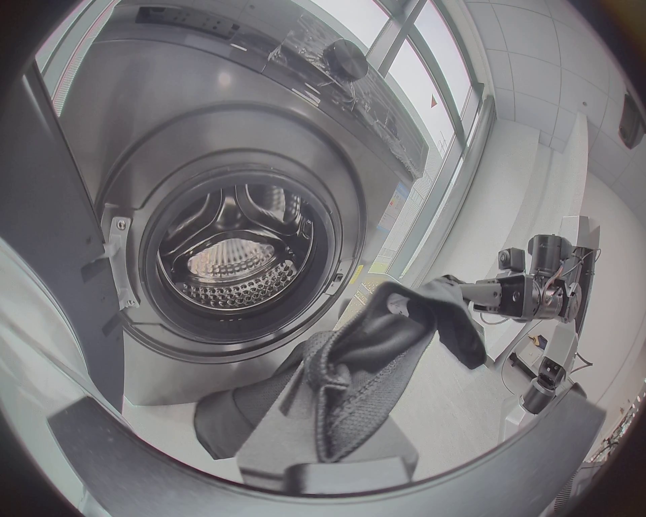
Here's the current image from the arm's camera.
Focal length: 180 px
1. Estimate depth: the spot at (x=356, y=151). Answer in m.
0.237m
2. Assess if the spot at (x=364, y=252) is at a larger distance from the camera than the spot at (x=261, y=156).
Yes
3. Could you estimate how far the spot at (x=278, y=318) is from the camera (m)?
0.368m
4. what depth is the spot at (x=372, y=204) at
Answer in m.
0.321m
